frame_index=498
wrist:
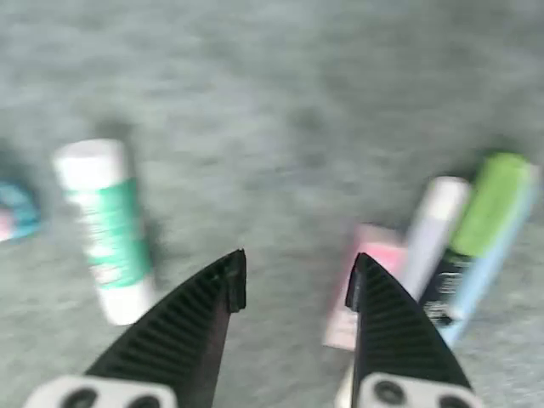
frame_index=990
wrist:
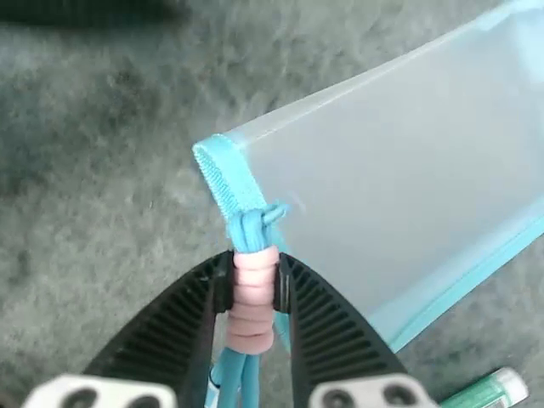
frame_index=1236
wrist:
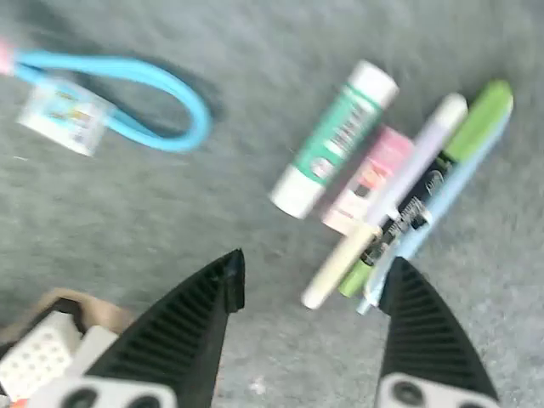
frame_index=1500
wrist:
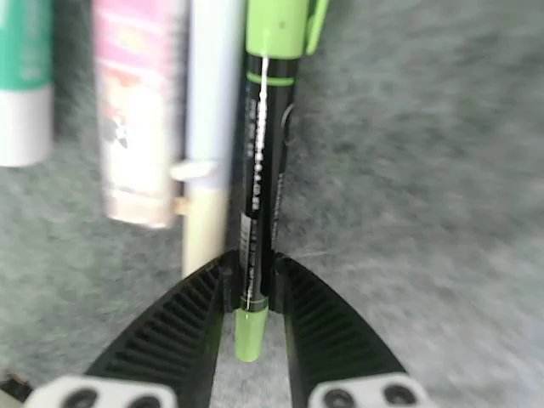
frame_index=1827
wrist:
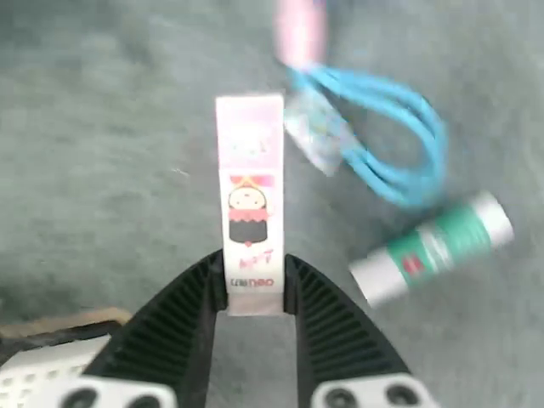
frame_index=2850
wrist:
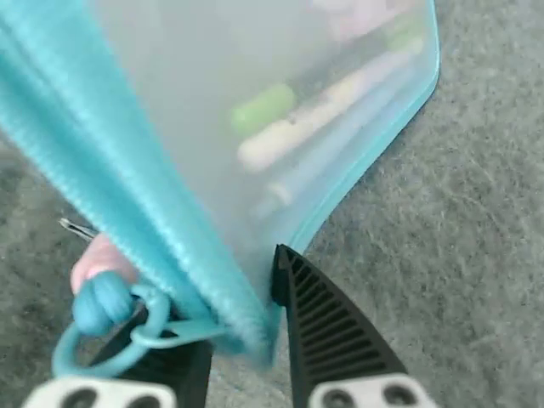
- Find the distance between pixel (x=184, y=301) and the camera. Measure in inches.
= 3.6
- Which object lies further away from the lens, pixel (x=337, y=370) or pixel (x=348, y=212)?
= pixel (x=348, y=212)
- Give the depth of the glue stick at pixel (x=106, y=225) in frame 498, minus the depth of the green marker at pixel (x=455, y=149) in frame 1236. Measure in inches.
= -1.7
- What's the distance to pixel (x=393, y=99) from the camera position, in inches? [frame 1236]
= 7.7
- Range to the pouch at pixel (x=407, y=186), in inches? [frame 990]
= 9.0
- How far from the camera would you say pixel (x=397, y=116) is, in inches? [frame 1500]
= 3.9
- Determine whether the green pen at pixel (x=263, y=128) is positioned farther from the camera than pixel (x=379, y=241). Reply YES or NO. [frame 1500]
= NO
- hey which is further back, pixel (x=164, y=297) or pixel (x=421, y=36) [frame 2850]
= pixel (x=421, y=36)
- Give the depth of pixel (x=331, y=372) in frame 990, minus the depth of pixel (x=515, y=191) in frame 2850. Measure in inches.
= -5.6
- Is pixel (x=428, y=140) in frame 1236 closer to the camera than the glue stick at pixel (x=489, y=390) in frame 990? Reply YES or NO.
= YES
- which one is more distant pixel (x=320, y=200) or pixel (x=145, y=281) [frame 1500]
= pixel (x=145, y=281)
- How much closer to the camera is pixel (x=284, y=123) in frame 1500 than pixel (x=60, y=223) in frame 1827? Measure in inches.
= 3.8
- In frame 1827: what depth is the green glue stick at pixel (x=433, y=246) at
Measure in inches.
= 7.7
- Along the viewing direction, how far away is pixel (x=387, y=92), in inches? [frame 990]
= 8.8
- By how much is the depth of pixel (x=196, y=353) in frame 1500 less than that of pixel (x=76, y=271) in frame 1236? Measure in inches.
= 5.5
